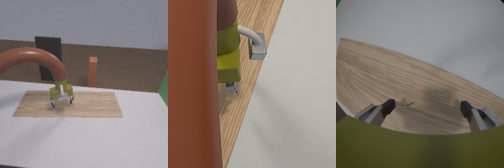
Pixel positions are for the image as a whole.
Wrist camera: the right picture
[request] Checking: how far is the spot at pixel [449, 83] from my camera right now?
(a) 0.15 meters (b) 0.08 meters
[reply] a
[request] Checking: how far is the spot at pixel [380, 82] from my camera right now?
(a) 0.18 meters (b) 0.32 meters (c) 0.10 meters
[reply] a
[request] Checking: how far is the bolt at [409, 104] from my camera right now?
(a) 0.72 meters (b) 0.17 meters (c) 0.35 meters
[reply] b
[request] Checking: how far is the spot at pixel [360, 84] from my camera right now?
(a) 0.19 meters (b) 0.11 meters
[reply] a
